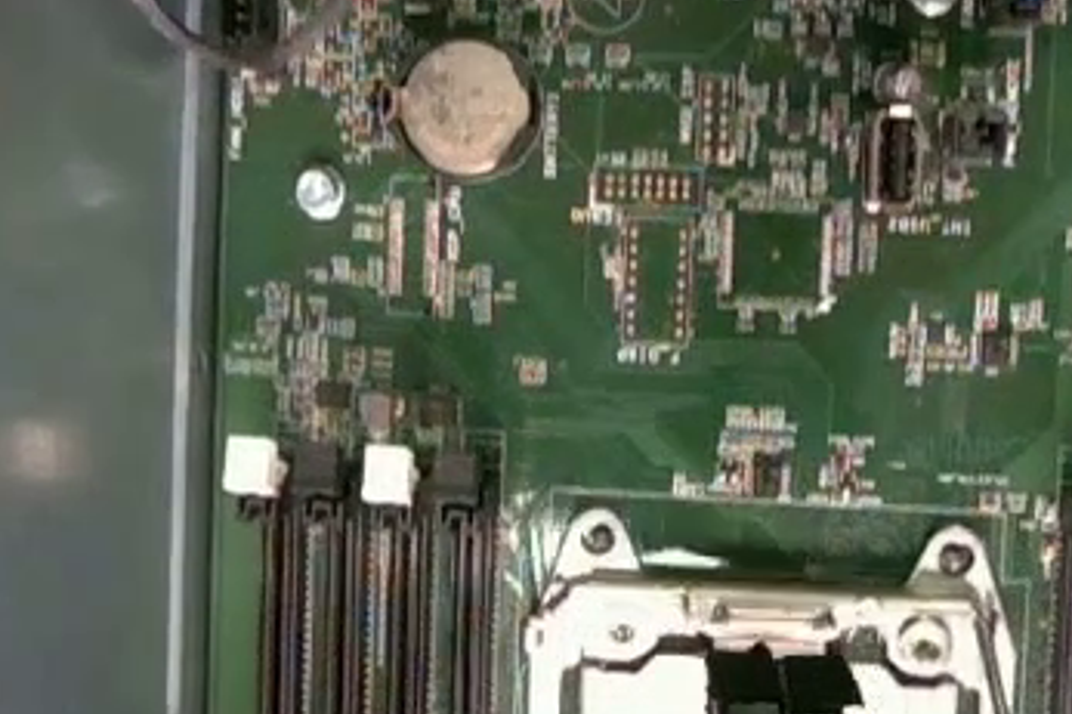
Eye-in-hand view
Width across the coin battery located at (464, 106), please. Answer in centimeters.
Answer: 2.1 centimeters.
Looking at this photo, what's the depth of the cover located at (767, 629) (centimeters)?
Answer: 18.4 centimeters.
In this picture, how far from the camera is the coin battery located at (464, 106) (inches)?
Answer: 7.3 inches.
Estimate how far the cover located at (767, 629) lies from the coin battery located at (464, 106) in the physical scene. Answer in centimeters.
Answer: 9.1 centimeters.
